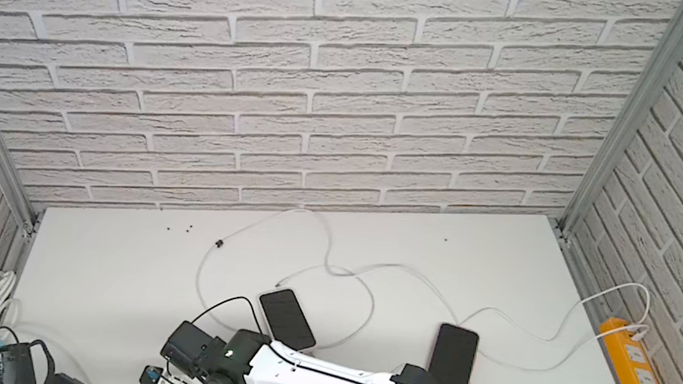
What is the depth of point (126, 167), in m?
1.160
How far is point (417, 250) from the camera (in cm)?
118.6
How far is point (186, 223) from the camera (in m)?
1.228
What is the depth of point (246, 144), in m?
1.115
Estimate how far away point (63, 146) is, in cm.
112.3
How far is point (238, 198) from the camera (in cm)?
122.6
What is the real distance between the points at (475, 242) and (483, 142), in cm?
20.8
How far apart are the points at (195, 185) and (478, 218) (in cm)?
61.7
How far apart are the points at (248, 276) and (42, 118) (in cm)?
49.3
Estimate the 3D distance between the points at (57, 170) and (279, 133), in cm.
46.4
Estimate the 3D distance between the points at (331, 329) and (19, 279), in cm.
62.4
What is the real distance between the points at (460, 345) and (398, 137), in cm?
41.2
